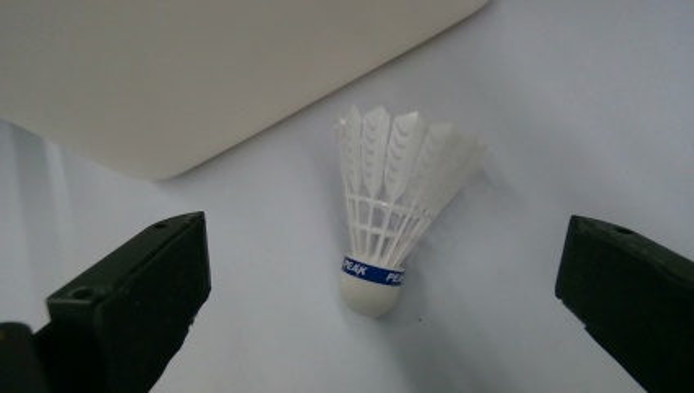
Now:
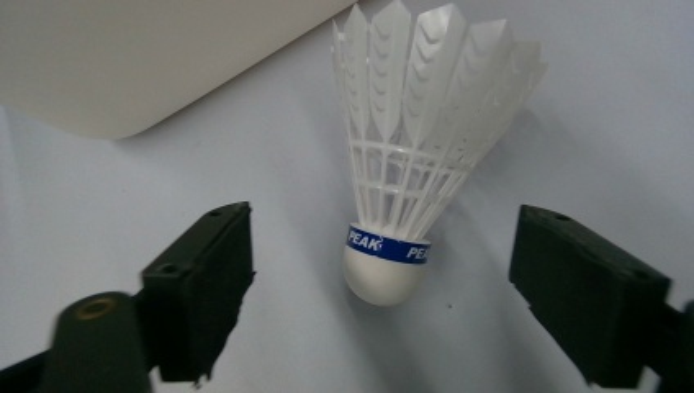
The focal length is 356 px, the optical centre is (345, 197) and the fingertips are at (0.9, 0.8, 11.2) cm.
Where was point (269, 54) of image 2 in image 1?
[284, 119]
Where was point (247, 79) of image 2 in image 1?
[265, 135]
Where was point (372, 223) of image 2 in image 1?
[362, 255]
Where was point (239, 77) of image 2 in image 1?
[258, 134]
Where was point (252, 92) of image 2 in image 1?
[268, 146]
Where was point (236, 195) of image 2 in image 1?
[253, 229]
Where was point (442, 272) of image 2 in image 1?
[414, 293]
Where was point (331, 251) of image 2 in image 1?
[329, 275]
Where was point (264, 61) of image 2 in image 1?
[278, 122]
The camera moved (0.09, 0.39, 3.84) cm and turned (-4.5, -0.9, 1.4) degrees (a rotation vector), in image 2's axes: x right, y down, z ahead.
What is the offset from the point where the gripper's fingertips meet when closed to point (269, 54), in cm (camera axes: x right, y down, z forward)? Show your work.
In image 1: (284, 119)
Lens distortion: small
Without the rotation = (284, 119) rotated by (4.5, 0.9, -1.4) degrees = (286, 91)
Parallax in y = 91 − 54 = 37 px
Pixels from centre = 91 − 197 = -106 px
Depth = (focal length × move down − pixels from centre × move ahead) / parallax = (356 × 0.39 − (-106) × 3.84) / 37 = (138.84 − (-407.04)) / 37 = 545.88 / 37 = 14.8 cm
Right of the camera = (x − centre x) × depth / focal length = (269 − 345) × 14.8 / 356 = -3.2 cm
Down from the camera = (y − centre y) × depth / focal length = (54 − 197) × 14.8 / 356 = -5.9 cm
From the fingertips = (right, down, depth) − fingertips = (-3.2, -5.9, 14.8) − (0.9, 0.8, 11.2) = (-4.1, -6.7, 3.6) cm
Between the fingers? no
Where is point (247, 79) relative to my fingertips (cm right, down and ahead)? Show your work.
In image 1: (265, 135)
Lens distortion: small
Without the rotation = (265, 135) rotated by (4.5, 0.9, -1.4) degrees = (268, 108)
Parallax in y = 108 − 79 = 29 px
Pixels from centre = 108 − 197 = -89 px
Depth = (focal length × move down − pixels from centre × move ahead) / parallax = (356 × 0.39 − (-89) × 3.84) / 29 = (138.84 − (-341.76)) / 29 = 480.6 / 29 = 16.6 cm
Right of the camera = (x − centre x) × depth / focal length = (247 − 345) × 16.6 / 356 = -4.6 cm
Down from the camera = (y − centre y) × depth / focal length = (79 − 197) × 16.6 / 356 = -5.5 cm
From the fingertips = (right, down, depth) − fingertips = (-4.6, -5.5, 16.6) − (0.9, 0.8, 11.2) = (-5.5, -6.3, 5.4) cm
Between the fingers? no
